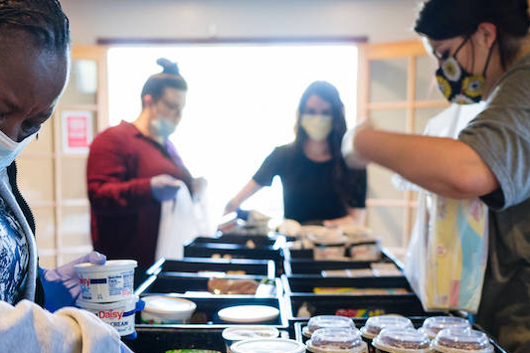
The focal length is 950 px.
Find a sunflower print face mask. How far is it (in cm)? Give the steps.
Pixel: (461, 80)
Edge pixels: (461, 104), (463, 39)
Size in the image = √((463 − 461)² + (104 − 39)²) = 65 px
True size ≈ 13.3 cm
Depth = focal length × true size / size in the image = 950 × 13.3 / 65 = 194.4 cm
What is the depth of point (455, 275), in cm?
177.3
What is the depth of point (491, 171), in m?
1.64
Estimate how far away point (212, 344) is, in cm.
165.3
